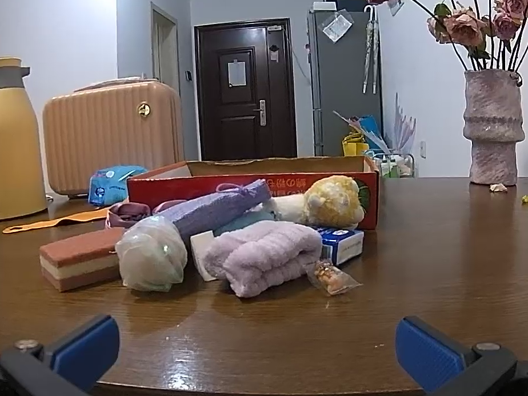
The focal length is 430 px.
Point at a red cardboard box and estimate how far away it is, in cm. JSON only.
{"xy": [258, 182], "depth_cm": 42.3}
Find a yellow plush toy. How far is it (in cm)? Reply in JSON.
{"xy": [332, 202], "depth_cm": 41.0}
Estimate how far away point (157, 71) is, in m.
4.007
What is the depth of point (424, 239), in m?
0.459
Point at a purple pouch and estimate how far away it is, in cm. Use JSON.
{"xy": [221, 207], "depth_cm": 39.8}
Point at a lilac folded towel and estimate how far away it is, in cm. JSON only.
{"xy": [267, 250], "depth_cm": 33.2}
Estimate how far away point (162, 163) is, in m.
0.865
